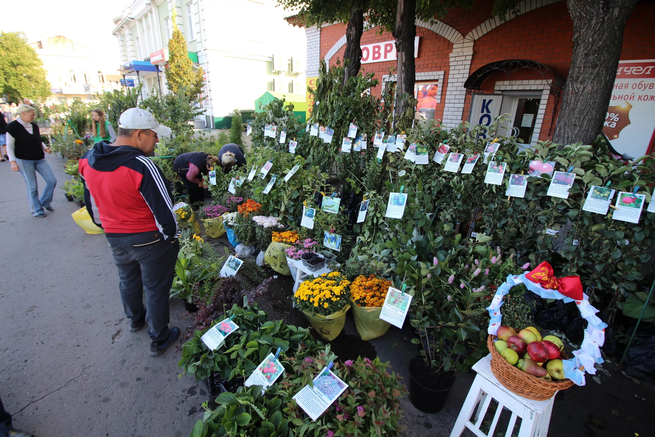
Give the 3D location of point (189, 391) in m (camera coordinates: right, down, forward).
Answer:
(-1.10, 1.38, 2.46)

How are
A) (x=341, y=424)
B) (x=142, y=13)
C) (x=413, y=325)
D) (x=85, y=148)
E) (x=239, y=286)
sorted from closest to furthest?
(x=341, y=424), (x=413, y=325), (x=239, y=286), (x=85, y=148), (x=142, y=13)

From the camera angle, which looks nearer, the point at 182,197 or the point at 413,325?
the point at 413,325

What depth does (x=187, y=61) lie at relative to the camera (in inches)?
587

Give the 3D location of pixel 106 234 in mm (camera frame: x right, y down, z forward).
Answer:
(-1717, 128, 2385)

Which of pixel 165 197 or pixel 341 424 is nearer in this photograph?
pixel 341 424

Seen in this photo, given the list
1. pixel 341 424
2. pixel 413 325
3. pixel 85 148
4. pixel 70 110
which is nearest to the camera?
pixel 341 424

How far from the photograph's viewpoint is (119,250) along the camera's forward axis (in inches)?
99.3

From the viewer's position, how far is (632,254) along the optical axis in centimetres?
254

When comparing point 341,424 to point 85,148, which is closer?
point 341,424

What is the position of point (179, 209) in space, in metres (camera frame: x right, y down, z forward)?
(-2.14, -0.12, 4.44)

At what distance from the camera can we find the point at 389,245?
2518 millimetres

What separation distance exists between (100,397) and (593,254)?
4216 millimetres

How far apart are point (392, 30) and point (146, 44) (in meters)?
26.2

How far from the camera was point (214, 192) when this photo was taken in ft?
16.6

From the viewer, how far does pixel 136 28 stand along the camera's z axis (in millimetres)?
26406

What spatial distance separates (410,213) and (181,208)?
133 inches

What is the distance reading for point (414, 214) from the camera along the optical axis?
271 centimetres

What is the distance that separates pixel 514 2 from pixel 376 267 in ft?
20.1

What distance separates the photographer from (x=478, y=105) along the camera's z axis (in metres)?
7.32

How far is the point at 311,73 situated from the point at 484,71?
263 inches

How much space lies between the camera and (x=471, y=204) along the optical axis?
11.0 ft

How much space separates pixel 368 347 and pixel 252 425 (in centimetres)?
153
